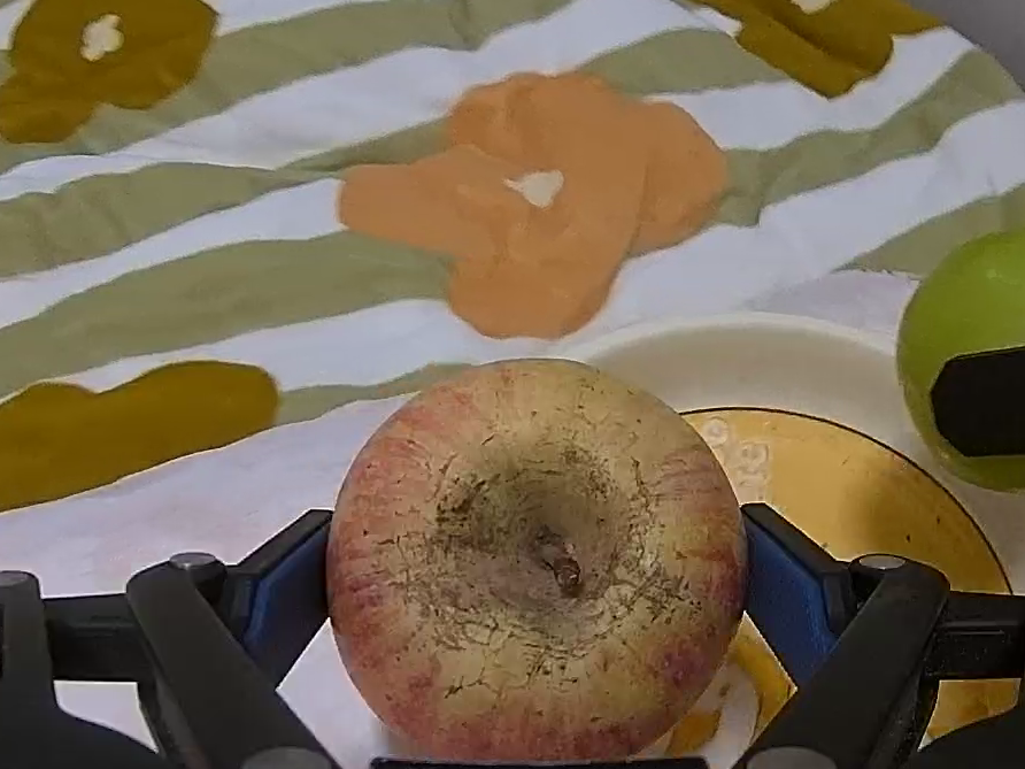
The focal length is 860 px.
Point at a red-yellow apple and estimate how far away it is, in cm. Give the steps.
Position in the image: (538, 539)
Edges: (326, 559), (745, 559)
Span in pixels = 745 - 326 = 419 px
Actual span: about 6.3 cm
Depth = focal length * actual span / span in pixels = 860 * 6.3 / 419 = 12.9 cm
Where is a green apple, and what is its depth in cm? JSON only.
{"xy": [1023, 285], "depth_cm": 14.3}
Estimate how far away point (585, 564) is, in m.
0.119
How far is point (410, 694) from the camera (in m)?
0.113
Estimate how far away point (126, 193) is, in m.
0.619
